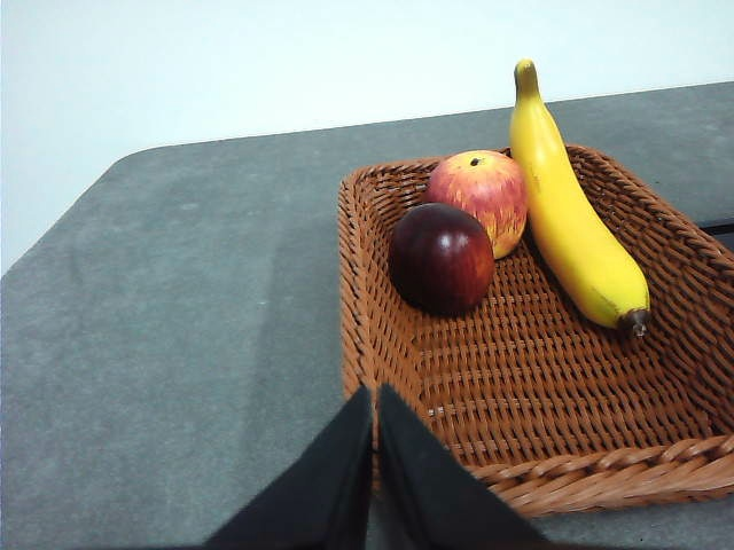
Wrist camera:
What's the range from the camera to the dark red-purple fruit at [443, 259]? Use centimetres. Reply in plain English.
Answer:
The range from the camera to the dark red-purple fruit at [443, 259] is 29.3cm.
Give me the range from the camera to the banana at [568, 213]. Use centimetres. Reply in plain English.
Answer:
Seen from the camera, the banana at [568, 213] lies at a depth of 32.4cm.
how far away is the wicker basket at [552, 447] from the camera in this shot
Use centimetres. Reply in plain English.
Answer:
From the viewpoint of this photo, the wicker basket at [552, 447] is 23.8cm away.
Please tell me the depth of the red-yellow apple at [484, 194] as seen from the camera. Use centimetres. Reply in plain English.
Answer:
Looking through the camera, the red-yellow apple at [484, 194] is about 32.9cm away.
Camera-to-point [700, 186] range? Use centimetres. Reply in plain English.
Answer:
Point [700, 186] sits 46.1cm from the camera.
